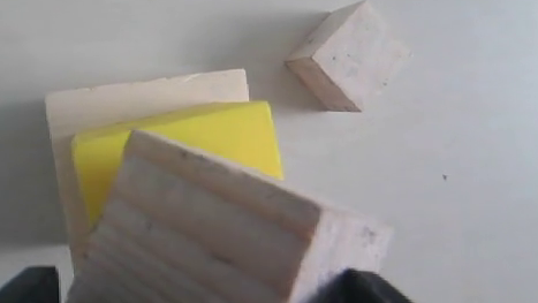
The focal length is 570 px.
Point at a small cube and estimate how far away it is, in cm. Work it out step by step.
Pixel: (353, 55)
Edges: (314, 94), (384, 21)
Apparent size = sqrt((384 - 314)^2 + (94 - 21)^2) = 101 px
True size ≈ 5.0 cm
Distance = focal length * true size / apparent size = 570 * 5.0 / 101 = 28.2 cm
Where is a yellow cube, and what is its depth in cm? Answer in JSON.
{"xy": [232, 130], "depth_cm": 16.8}
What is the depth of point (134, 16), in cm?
29.4
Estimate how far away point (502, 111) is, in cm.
33.8
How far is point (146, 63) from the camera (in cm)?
29.8
